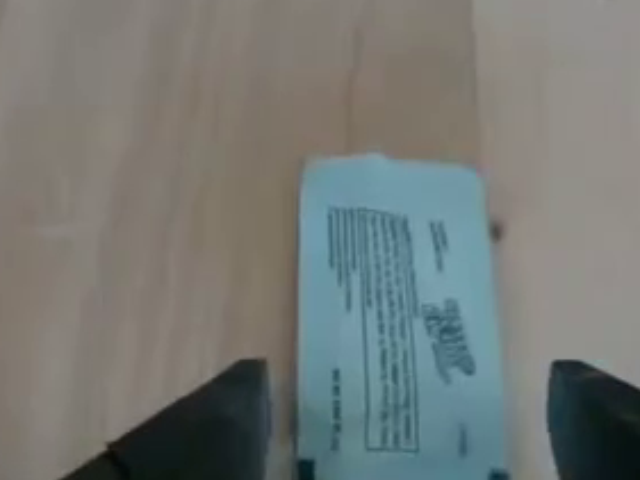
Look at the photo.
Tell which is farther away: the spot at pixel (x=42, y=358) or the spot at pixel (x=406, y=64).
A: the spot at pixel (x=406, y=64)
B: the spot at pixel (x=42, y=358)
A

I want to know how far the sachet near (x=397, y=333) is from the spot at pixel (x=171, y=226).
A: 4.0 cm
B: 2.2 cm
A

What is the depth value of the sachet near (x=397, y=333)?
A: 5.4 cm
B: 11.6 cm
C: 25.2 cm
B

